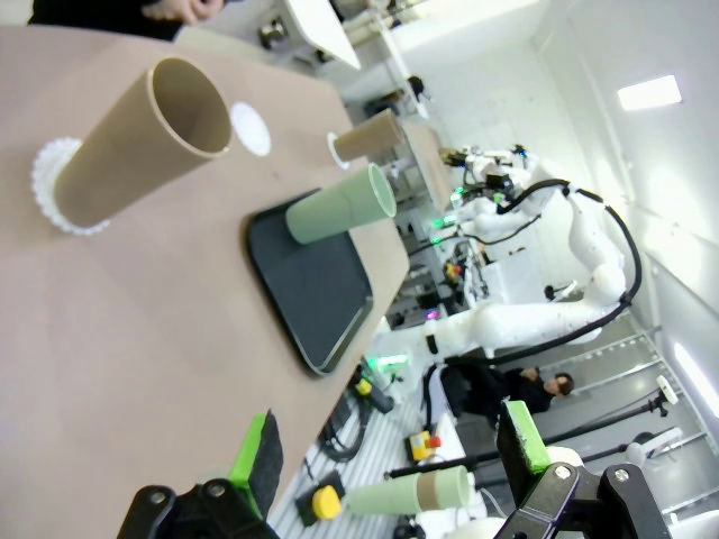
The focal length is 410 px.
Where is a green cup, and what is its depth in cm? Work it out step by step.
Pixel: (340, 203)
Opposite edges: (286, 222), (390, 187)
Size in pixels = √((390 − 286)² + (222 − 187)²) = 110 px
True size ≈ 17.3 cm
Distance from the camera = focal length × true size ÷ size in pixels = 410 × 17.3 ÷ 110 = 64.5 cm
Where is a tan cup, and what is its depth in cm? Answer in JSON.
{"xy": [139, 142], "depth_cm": 23.0}
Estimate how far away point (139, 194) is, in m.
0.283
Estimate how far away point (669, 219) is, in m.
3.041
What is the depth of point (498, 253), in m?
3.038
